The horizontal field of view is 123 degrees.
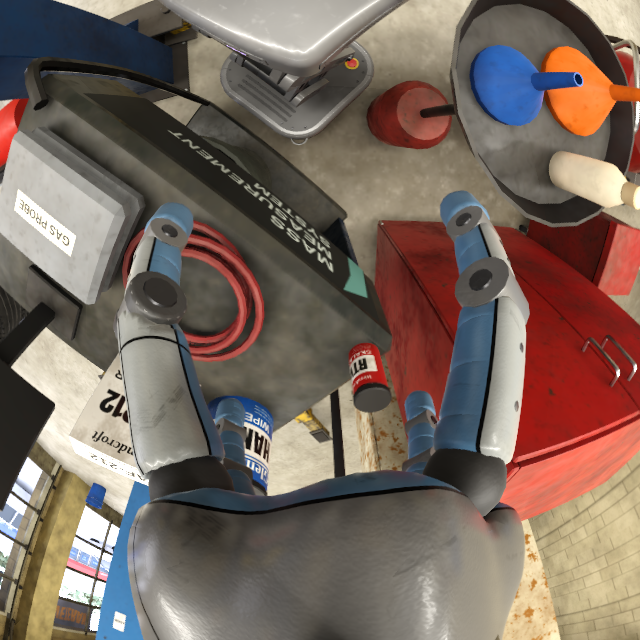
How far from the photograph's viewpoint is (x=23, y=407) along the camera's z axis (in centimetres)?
25.5

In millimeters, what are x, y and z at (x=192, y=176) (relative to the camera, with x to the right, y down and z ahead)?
(-163, -184, 328)

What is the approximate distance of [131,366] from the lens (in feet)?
0.160

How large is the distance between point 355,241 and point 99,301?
117.8cm

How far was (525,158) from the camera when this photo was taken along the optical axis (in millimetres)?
317

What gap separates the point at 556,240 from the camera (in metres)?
1.017

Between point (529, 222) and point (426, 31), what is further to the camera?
point (529, 222)

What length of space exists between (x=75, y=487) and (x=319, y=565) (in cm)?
593.4

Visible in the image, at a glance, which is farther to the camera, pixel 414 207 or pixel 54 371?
pixel 54 371

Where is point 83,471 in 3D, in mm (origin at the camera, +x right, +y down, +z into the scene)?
(-3718, 2382, 3206)

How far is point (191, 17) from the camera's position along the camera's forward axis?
17.3 cm

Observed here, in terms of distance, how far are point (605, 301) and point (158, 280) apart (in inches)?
46.73

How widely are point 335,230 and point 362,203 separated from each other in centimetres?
32.4

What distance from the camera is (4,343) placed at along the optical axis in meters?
0.282

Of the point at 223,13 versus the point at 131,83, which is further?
the point at 131,83

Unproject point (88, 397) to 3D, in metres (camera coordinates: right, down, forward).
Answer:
(-2.122, 0.710, 2.090)

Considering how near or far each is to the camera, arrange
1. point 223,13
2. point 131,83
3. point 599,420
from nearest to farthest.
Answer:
point 223,13 < point 599,420 < point 131,83

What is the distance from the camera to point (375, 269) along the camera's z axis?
145.1 cm

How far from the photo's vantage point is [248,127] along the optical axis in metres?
1.071

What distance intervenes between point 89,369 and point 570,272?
3068mm

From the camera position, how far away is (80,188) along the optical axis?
0.241 m

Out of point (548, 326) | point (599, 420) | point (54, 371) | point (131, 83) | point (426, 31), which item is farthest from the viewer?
point (54, 371)

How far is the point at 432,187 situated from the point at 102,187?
133.2 centimetres
